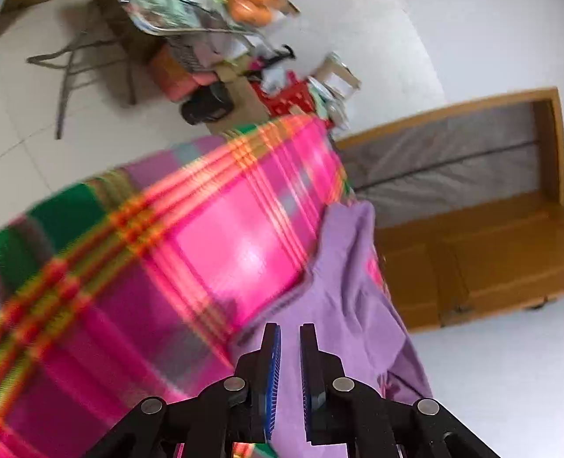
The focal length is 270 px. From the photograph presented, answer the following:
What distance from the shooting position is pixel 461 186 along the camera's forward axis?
166.7 cm

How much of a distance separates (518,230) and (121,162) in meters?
2.10

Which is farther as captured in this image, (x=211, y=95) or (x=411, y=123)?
(x=411, y=123)

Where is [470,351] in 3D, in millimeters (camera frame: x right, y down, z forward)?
(988, 610, 1057)

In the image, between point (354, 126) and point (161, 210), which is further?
point (354, 126)

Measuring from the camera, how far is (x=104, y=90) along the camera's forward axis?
2.652 ft

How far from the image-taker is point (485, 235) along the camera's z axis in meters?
1.36

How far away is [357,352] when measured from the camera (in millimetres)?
295

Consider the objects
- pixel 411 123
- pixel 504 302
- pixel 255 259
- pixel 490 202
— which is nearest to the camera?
pixel 255 259

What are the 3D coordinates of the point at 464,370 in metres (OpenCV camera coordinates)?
(0.917, 0.682, 0.993)

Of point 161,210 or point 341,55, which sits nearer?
point 161,210

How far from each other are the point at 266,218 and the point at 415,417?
0.703 feet

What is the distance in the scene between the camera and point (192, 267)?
0.536ft

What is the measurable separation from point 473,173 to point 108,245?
2120 mm

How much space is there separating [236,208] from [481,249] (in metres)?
1.62

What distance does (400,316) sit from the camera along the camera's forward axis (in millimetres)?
1223

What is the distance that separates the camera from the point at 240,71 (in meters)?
1.21

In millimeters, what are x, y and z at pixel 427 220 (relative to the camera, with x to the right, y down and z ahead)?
(1091, -93, 1845)

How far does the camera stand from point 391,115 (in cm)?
134.1

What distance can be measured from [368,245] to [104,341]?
0.34 meters

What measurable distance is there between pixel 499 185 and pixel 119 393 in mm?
2283

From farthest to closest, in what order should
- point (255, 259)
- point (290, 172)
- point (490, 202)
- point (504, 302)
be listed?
point (490, 202) > point (504, 302) > point (290, 172) > point (255, 259)

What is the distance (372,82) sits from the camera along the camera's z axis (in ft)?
4.16
